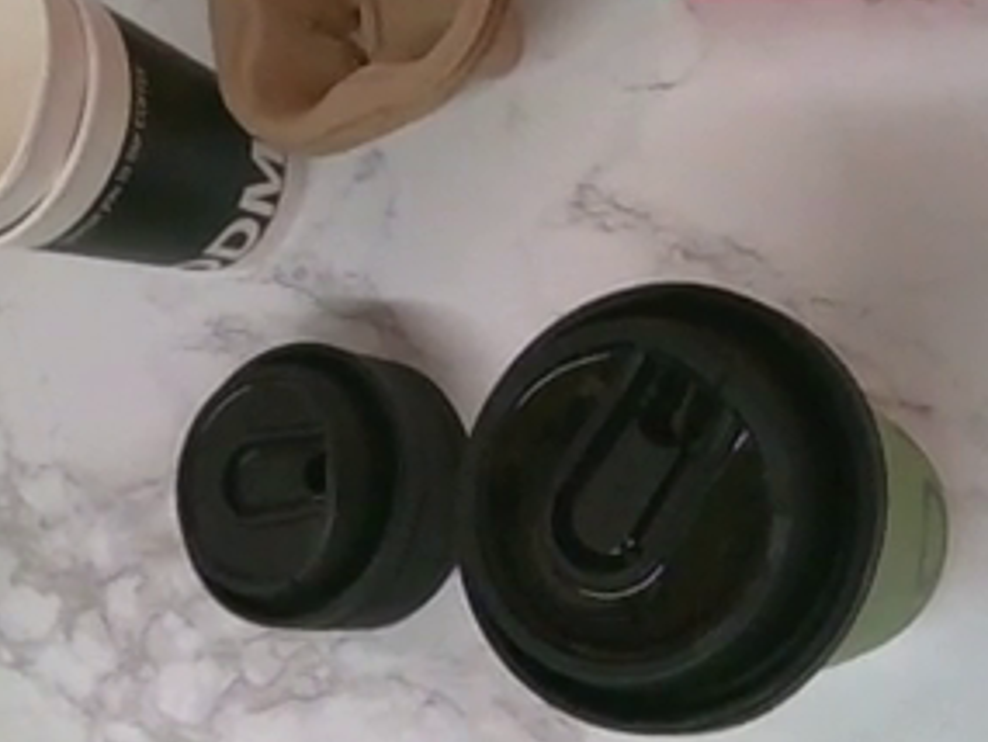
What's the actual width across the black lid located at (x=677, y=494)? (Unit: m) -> 0.080 metres
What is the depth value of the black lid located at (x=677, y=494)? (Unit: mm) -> 251 millimetres
